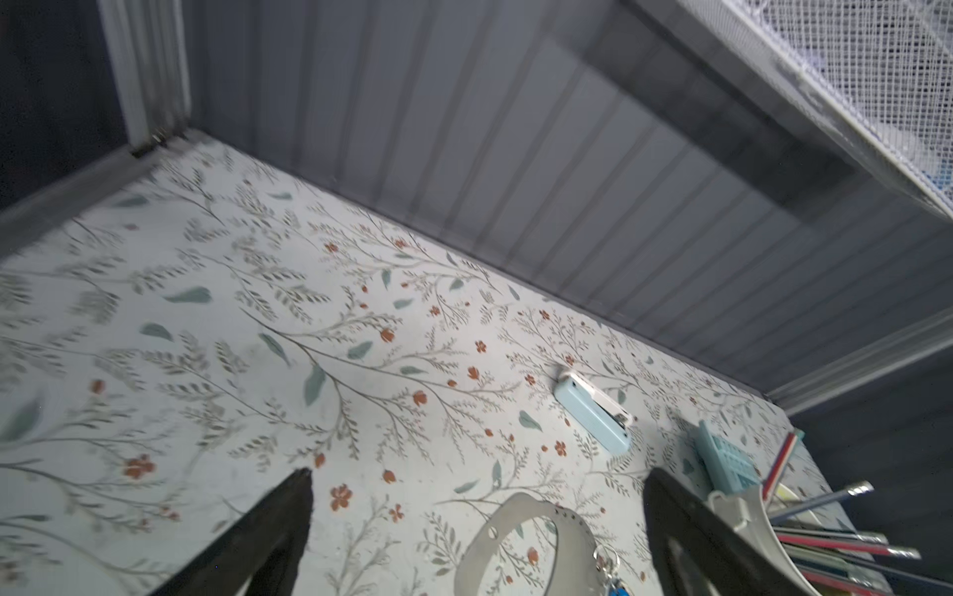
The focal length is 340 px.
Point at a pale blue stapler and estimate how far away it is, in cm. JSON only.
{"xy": [593, 412], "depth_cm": 40.1}
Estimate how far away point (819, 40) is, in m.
0.251
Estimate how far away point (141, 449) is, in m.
0.222
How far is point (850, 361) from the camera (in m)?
0.656
